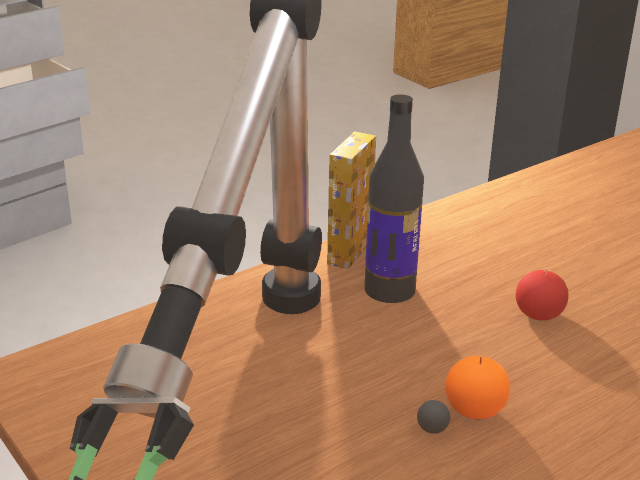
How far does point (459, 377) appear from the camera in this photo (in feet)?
3.86

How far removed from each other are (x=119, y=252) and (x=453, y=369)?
1.92 m

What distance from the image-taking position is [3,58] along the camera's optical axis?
2624 millimetres

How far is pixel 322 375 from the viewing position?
4.183 ft

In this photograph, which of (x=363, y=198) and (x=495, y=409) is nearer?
(x=495, y=409)

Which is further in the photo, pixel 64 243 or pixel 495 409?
pixel 64 243

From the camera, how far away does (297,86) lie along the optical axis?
1.23 meters

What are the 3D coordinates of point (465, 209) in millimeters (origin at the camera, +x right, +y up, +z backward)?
(248, 52, -1676)

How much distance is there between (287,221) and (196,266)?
333mm

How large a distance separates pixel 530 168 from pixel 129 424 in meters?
0.95

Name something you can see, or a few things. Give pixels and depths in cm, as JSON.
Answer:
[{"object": "box", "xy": [349, 198], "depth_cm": 144.1}]

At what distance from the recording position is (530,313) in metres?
1.37

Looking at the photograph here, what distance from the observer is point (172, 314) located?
38.89 inches

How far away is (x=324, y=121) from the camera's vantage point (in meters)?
3.84

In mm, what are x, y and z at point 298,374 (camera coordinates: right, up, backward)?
(-28, -175, -1276)

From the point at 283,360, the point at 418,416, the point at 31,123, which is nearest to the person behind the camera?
the point at 418,416

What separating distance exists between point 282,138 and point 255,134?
16.9 centimetres

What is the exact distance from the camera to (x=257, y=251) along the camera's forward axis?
9.751 feet
